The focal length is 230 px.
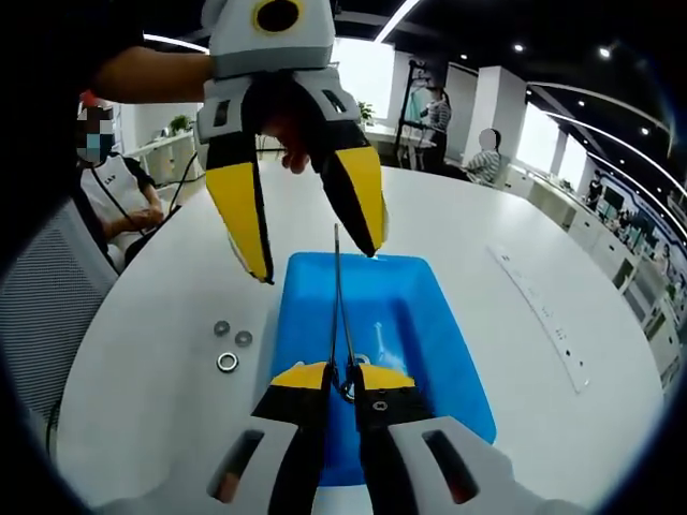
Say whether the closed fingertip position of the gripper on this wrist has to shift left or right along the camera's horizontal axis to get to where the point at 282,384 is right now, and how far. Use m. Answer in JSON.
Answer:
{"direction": "left", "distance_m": 0.029}

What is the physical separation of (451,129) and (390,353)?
446.2 centimetres

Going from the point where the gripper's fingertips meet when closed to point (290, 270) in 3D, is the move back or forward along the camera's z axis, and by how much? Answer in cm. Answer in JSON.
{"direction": "forward", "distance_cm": 4.9}

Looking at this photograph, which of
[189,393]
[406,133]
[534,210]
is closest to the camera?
[189,393]

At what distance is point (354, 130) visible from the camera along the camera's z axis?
98mm

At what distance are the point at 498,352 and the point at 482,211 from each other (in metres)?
0.424

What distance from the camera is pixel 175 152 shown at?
7.577 ft

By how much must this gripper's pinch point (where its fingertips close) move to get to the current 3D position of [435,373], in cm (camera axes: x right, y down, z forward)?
(6.5, 2.3, 2.3)

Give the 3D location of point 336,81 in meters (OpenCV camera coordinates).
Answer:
(-0.005, -0.110, 0.105)

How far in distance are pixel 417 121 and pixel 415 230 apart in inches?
64.61

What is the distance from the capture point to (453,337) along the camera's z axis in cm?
13.9

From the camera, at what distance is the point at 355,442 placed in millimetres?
116

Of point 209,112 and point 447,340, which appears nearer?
point 209,112

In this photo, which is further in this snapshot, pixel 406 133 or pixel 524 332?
pixel 406 133

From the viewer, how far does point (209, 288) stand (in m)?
0.214

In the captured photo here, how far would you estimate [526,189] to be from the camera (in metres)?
2.094

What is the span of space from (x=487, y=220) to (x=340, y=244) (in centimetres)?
37.7

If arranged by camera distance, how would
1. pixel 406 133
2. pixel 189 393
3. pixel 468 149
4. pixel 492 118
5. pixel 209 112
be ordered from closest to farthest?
pixel 209 112
pixel 189 393
pixel 406 133
pixel 492 118
pixel 468 149

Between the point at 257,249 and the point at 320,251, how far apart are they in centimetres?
20.8

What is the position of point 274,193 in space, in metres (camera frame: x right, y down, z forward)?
(-0.141, -0.137, 0.425)

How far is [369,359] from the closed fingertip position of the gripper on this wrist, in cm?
5.1

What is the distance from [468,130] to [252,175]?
4.667 m

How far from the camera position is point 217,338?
0.169 meters

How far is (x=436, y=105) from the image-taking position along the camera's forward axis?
1.464 metres

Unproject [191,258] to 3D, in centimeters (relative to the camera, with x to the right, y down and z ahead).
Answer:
(-20.0, -0.5, 24.8)

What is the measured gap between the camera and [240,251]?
76mm

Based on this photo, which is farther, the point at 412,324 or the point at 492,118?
the point at 492,118
